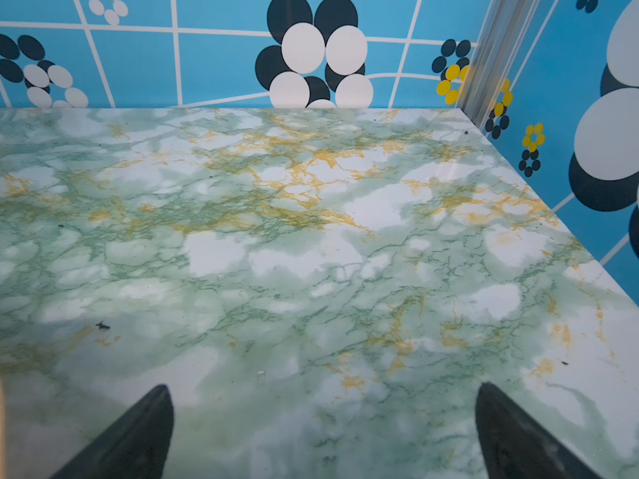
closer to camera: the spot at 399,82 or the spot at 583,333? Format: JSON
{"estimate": "spot at 583,333"}
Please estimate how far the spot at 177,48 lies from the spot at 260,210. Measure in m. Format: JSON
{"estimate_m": 0.250}
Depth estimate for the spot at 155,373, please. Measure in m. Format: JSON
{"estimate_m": 0.176}
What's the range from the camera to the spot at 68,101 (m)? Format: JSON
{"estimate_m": 0.388}
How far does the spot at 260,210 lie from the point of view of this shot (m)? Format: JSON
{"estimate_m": 0.263}
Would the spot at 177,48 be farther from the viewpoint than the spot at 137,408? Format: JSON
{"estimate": true}
